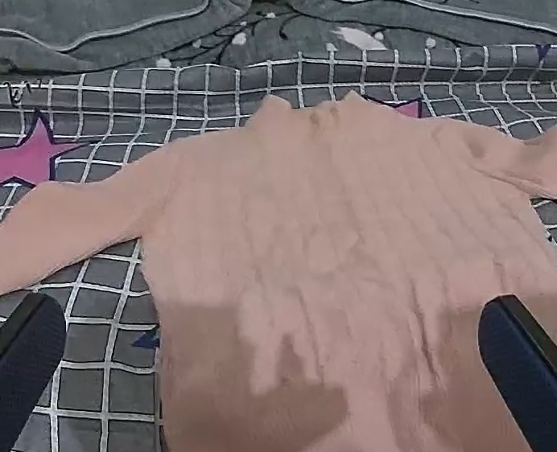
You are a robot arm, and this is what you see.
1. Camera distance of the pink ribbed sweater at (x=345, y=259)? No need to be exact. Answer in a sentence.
In camera coordinates, the pink ribbed sweater at (x=345, y=259) has a depth of 0.41 m.
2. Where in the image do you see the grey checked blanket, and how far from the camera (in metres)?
(x=88, y=412), 0.32 m
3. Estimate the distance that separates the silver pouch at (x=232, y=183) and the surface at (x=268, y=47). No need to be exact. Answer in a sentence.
I'd need a view that shows the silver pouch, and this one doesn't.
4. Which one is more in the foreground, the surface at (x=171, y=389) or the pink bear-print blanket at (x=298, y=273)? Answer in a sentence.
I can't see the pink bear-print blanket here.
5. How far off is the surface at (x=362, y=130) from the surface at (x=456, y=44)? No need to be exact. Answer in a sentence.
The distance of the surface at (x=456, y=44) from the surface at (x=362, y=130) is about 0.22 m.
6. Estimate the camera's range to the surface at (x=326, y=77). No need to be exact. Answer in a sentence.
The z-distance from the camera to the surface at (x=326, y=77) is 0.63 m.
